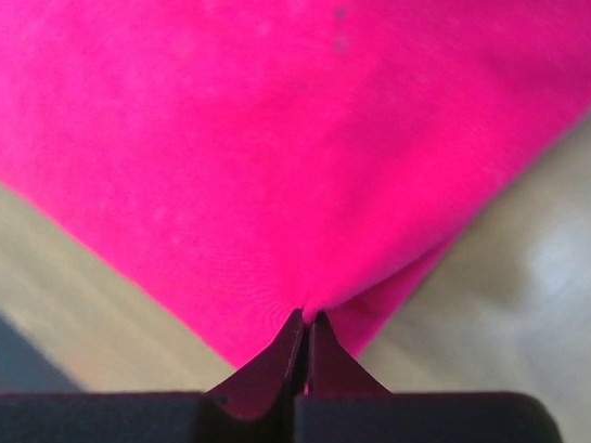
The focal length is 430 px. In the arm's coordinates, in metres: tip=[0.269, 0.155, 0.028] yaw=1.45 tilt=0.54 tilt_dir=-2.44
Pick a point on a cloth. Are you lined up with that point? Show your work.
Cloth: pixel (264, 157)
Going straight down, the gripper lands at: (319, 304)
Gap right in the image ≈ -0.021 m
Gap up in the image ≈ 0.051 m
Image right, in the arm's axes = (cos(yaw), sin(yaw)) = (cos(1.45), sin(1.45)) = (0.121, 0.993)
Image up, in the arm's axes = (-sin(yaw), cos(yaw)) = (-0.993, 0.121)
Move = gap right × image right + gap up × image up = -0.021 × (0.121, 0.993) + 0.051 × (-0.993, 0.121) = (-0.053, -0.015) m
New position = tip + move = (0.269, 0.155) + (-0.053, -0.015) = (0.216, 0.140) m
Distance to move = √((-0.053)² + (-0.015)²) = 0.055 m
Lined up (within 0.02 m)? 0.055 ≥ 0.02, so no
